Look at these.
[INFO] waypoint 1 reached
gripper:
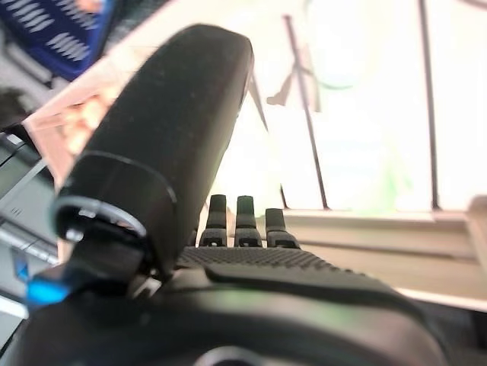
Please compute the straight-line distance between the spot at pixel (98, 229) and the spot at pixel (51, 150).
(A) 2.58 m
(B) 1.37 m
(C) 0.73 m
(C) 0.73 m
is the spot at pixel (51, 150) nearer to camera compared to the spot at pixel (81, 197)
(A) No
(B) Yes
(A) No
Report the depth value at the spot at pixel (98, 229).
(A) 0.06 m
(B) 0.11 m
(A) 0.06 m
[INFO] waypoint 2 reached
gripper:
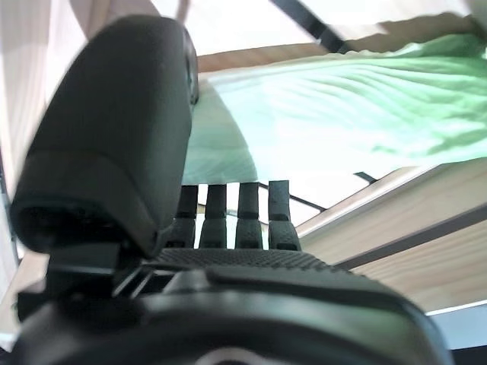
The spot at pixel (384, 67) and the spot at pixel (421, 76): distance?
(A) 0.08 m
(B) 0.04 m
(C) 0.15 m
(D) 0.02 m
(D) 0.02 m
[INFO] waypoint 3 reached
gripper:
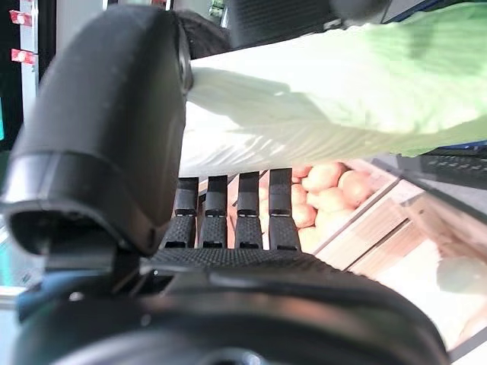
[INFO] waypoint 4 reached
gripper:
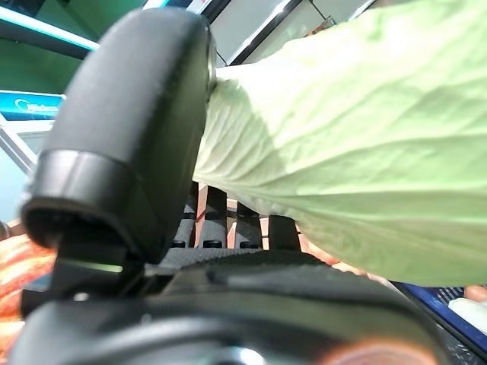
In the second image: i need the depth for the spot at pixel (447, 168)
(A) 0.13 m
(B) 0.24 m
(B) 0.24 m
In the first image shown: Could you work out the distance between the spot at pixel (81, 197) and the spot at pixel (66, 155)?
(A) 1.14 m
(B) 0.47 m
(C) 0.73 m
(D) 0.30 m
(C) 0.73 m
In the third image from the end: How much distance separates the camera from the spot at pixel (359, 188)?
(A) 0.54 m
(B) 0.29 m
(B) 0.29 m
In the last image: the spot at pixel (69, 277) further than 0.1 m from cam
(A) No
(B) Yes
(A) No
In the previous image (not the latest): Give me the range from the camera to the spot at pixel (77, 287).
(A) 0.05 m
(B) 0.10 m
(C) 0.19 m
(A) 0.05 m
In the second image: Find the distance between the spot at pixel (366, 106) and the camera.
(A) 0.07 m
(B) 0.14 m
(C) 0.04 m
(B) 0.14 m
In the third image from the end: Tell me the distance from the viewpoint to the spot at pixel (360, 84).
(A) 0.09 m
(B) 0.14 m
(B) 0.14 m
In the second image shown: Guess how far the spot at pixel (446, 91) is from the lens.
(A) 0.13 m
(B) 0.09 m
(A) 0.13 m
